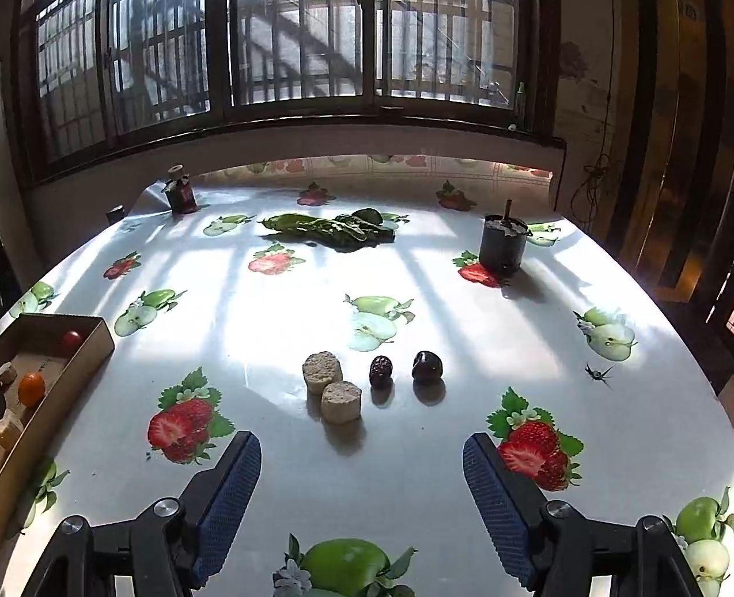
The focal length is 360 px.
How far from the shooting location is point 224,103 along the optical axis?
126.1cm

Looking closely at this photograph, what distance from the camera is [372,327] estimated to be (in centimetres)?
33.3

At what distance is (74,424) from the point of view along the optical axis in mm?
218

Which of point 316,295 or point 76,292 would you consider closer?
point 316,295

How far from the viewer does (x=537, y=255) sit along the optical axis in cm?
47.6

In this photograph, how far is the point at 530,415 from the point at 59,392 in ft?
1.315

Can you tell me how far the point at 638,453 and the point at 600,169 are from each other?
1.377 meters

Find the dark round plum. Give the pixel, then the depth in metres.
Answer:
(426,367), 0.264 metres

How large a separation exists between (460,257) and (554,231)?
212mm

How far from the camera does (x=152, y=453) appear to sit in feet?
0.681

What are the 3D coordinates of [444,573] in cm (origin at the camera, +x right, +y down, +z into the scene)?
(4.5, 15.0, 14.9)

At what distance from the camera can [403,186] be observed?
2.162ft

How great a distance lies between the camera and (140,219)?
0.634 m

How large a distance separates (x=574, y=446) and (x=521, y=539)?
203mm

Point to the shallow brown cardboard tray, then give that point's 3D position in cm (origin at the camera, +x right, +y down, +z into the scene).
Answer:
[95,348], at (-26.7, 4.0, 27.2)

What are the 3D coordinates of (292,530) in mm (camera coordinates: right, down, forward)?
(-43, 134, 171)

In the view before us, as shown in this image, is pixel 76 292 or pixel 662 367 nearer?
pixel 662 367

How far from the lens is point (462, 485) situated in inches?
7.79

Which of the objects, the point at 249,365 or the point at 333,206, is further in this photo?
the point at 333,206
